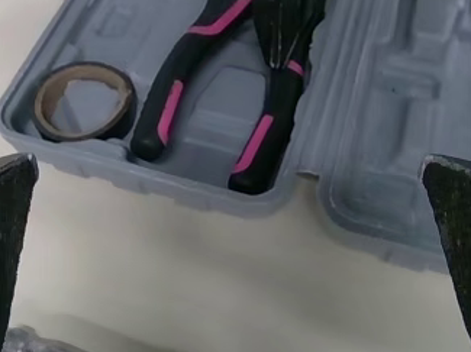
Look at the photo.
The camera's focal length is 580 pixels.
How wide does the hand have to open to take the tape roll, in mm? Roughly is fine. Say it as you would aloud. Forty-two millimetres
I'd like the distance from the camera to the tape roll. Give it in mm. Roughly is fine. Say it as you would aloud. Two hundred forty-four millimetres
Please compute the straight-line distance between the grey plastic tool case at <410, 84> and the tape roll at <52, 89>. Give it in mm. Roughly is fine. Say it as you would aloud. One hundred forty-eight millimetres
